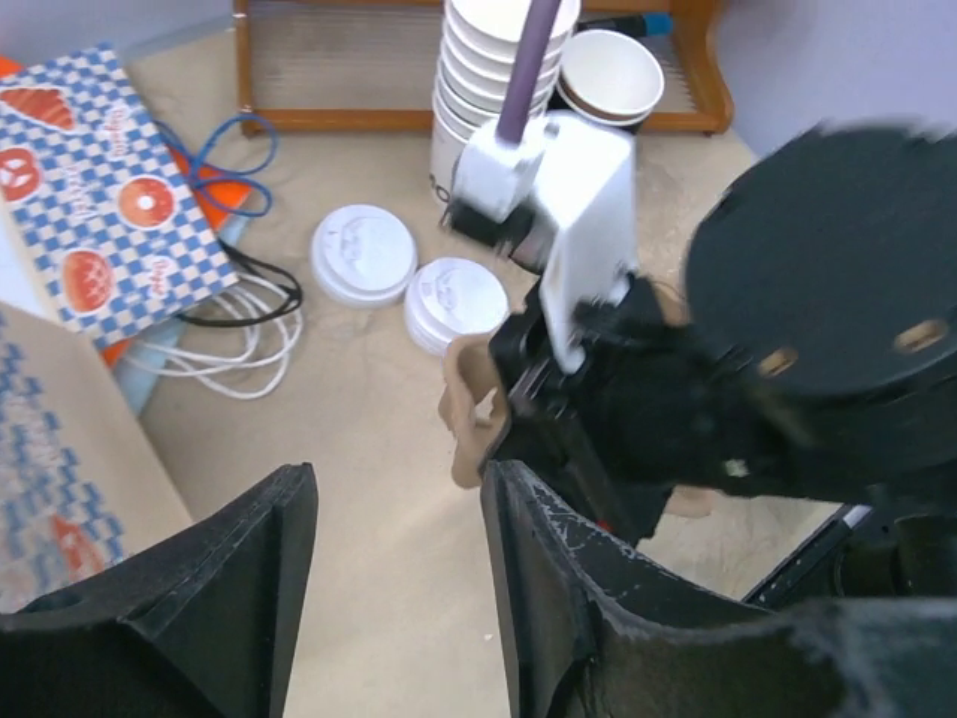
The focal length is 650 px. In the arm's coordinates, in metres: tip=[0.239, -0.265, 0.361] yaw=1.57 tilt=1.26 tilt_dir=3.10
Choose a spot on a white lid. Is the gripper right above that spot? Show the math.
White lid: pixel (364, 255)
Going straight down, the gripper lands at: (352, 595)
Offset right in the image: about -0.007 m
Offset up in the image: about 0.266 m
Image right, in the arm's axes = (cos(yaw), sin(yaw)) = (cos(1.57), sin(1.57)) = (0.001, 1.000)
Image up, in the arm's axes = (-sin(yaw), cos(yaw)) = (-1.000, 0.001)
Move = offset right * image right + offset up * image up = -0.007 * (0.001, 1.000) + 0.266 * (-1.000, 0.001) = (-0.266, -0.007) m
Target = tip + move = (0.239, -0.265) + (-0.266, -0.007) = (-0.027, -0.272) m
Length of the move = sqrt((-0.266)^2 + (-0.007)^2) = 0.266 m
Lined up (within 0.02 m)? 0.266 >= 0.02, so no
